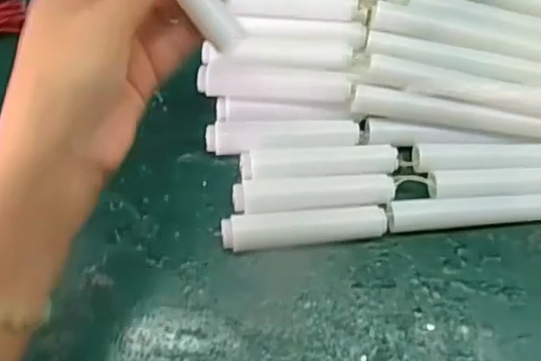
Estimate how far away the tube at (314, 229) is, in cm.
34.1
